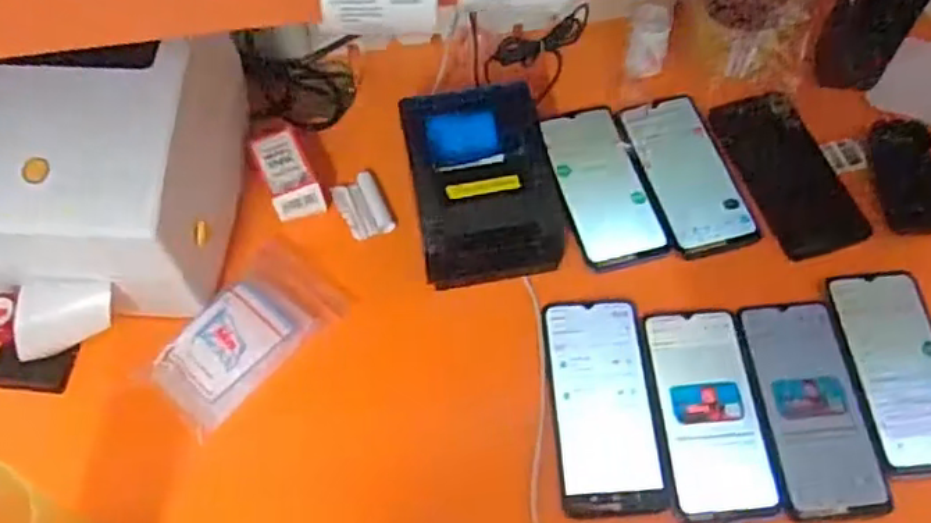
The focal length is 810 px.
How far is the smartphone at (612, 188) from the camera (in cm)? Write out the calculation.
Edges: (573, 112), (632, 263)
True size parallel to the image plane ≈ 14.0 cm
Apparent size = √((632 − 573)² + (263 − 112)²) = 162 px
Depth = focal length × true size ÷ apparent size = 810 × 14.0 ÷ 162 = 70.0 cm
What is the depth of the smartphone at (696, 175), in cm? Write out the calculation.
Edges: (656, 100), (725, 250)
True size parallel to the image plane ≈ 14.3 cm
Apparent size = √((725 − 656)² + (250 − 100)²) = 165 px
Depth = focal length × true size ÷ apparent size = 810 × 14.3 ÷ 165 = 70.2 cm
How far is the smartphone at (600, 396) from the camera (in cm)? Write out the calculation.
Edges: (594, 301), (618, 515)
True size parallel to the image plane ≈ 16.1 cm
Apparent size = √((618 − 594)² + (515 − 301)²) = 215 px
Depth = focal length × true size ÷ apparent size = 810 × 16.1 ÷ 215 = 60.7 cm
